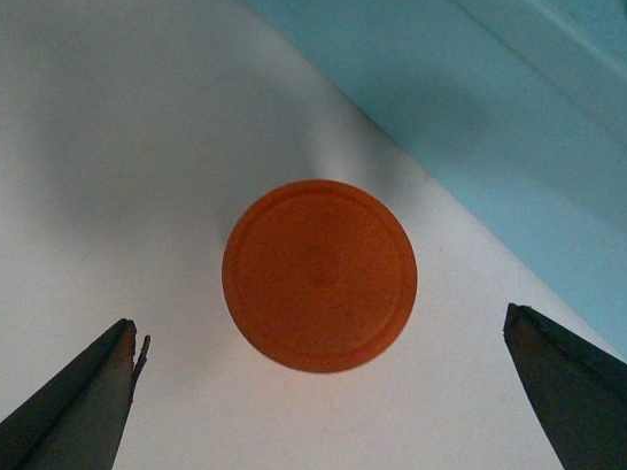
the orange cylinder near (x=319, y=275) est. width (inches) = 1.8
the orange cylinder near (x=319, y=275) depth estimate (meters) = 0.107
